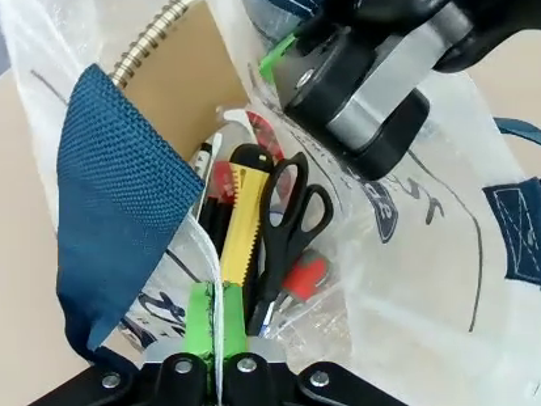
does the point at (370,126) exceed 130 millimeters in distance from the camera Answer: nope
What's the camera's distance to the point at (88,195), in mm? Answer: about 105 millimeters
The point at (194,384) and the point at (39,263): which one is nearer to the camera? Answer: the point at (194,384)
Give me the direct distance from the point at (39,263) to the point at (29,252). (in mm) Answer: about 15 millimeters
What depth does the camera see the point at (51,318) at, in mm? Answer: about 386 millimeters
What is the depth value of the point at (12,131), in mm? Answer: about 413 millimeters
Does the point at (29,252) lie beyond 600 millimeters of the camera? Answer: nope
